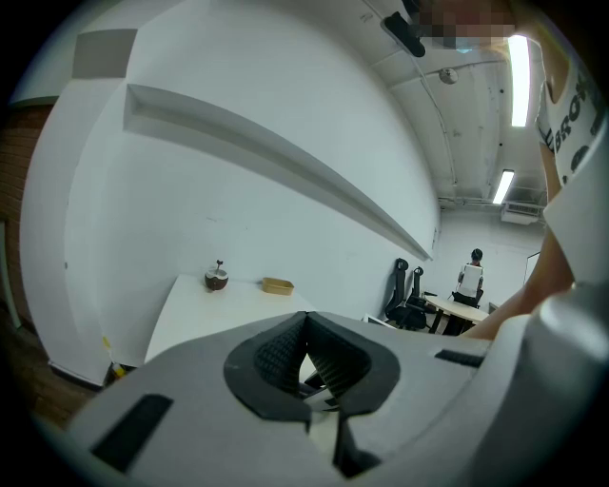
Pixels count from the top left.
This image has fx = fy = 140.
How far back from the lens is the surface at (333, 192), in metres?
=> 1.040
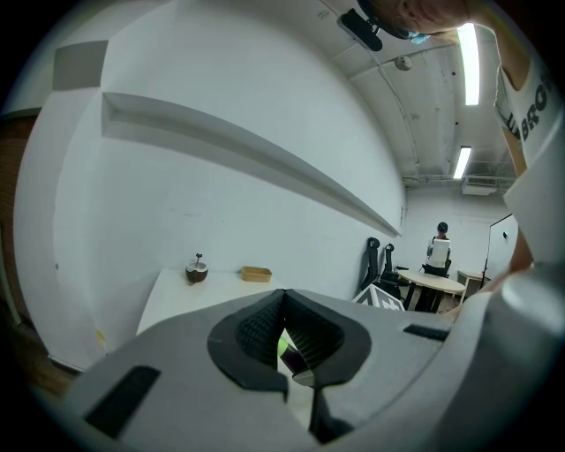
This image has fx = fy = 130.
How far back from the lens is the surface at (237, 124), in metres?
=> 0.543
